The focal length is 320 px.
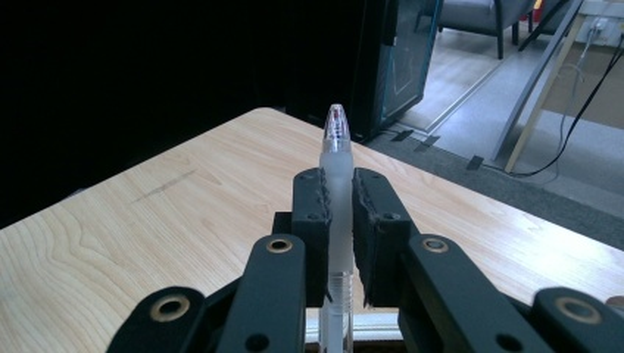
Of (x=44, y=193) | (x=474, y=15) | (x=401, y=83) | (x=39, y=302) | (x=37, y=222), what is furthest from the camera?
(x=474, y=15)

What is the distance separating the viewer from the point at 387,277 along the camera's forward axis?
0.256ft

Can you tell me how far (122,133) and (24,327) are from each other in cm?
77.2

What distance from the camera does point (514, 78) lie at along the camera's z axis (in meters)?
2.34

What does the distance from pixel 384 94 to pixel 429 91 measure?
0.77m

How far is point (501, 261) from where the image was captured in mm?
318

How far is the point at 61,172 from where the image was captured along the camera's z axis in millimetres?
838

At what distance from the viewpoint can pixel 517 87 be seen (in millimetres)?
2214

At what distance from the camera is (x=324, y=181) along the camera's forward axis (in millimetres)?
96

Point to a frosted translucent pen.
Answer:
(336, 140)

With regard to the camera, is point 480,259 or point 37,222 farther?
point 37,222

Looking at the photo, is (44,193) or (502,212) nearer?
(502,212)

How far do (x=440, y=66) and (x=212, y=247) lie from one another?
2661 millimetres

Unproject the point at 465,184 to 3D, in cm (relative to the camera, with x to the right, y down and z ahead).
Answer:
(68.1, 3.7, 140.7)

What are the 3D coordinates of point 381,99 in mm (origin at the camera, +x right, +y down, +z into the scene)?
(341, -372, 1547)

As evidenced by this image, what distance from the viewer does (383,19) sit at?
1233mm

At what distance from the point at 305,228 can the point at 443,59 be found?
2.99 m

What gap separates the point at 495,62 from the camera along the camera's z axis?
2622mm
